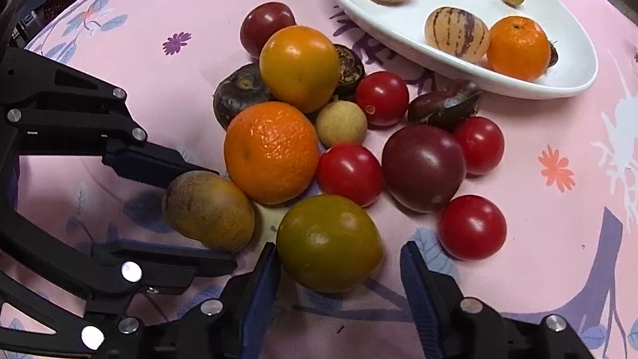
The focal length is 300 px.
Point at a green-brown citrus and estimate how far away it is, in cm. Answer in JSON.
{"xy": [328, 242], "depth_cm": 10.2}
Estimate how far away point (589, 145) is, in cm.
16.9
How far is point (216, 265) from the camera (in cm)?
11.0
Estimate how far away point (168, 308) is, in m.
0.11
